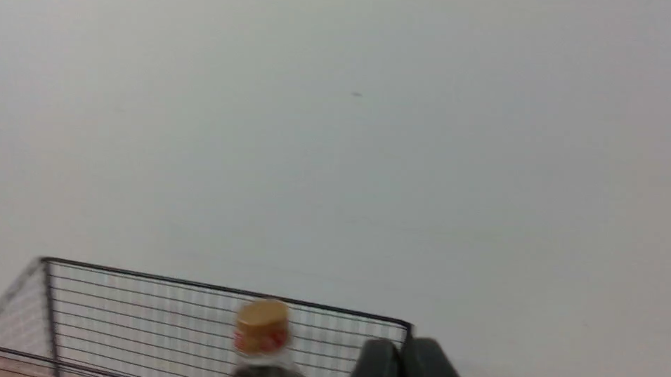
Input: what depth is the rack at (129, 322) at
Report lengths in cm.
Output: 78.9cm
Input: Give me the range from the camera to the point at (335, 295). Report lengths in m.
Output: 0.687m
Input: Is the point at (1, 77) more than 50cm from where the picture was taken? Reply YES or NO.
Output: YES
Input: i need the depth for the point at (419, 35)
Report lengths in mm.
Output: 570mm
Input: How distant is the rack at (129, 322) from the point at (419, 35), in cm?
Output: 49.2cm
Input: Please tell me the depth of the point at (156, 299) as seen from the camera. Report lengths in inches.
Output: 30.0in
